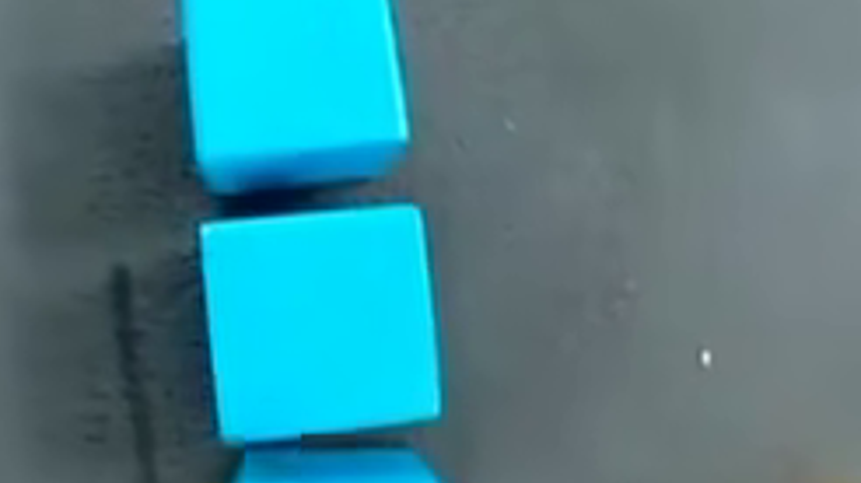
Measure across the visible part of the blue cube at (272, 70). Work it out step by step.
True span: about 2.9 cm
Opposite edges: (190, 78), (396, 58)
Span in the image = sqrt((396 - 190)^2 + (78 - 58)^2) = 207 px
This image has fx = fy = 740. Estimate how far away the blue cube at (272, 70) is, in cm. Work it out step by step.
Depth = focal length * true span / span in the image = 740 * 2.9 / 207 = 10.4 cm
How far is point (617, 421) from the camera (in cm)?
13.2
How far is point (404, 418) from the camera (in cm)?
9.7
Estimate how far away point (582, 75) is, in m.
0.138
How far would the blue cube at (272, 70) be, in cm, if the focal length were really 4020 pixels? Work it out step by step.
Depth = focal length * true span / span in the image = 4020 * 2.9 / 207 = 56.3 cm
